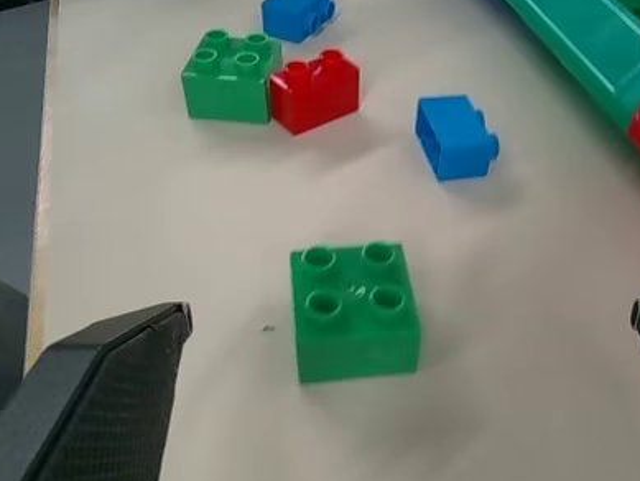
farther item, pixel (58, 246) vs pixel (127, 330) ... Pixel (58, 246)
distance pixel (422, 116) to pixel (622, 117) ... 0.069m
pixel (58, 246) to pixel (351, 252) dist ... 0.092m
